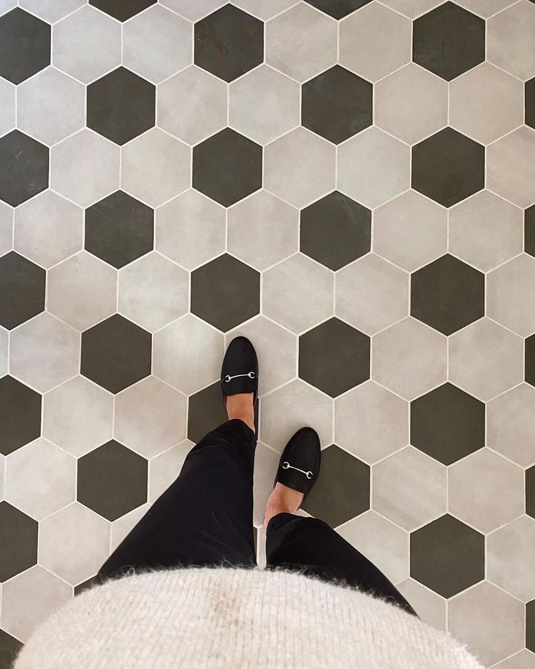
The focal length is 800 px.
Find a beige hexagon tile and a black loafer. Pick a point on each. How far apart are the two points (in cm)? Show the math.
Beige hexagon tile: pixel (485, 490), depth ≈ 195.3 cm
Black loafer: pixel (240, 371), depth ≈ 194.6 cm
Gap in the image plane ≈ 66.5 cm
Depth gap = 195.3 − 194.6 = 0.7 cm
Total distance = √(gap in the image plane² + depth gap²) = √(66.5² + 0.7²) = 66.5 cm
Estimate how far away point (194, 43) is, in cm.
201.9
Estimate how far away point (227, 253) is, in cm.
199.9
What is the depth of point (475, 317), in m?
1.97
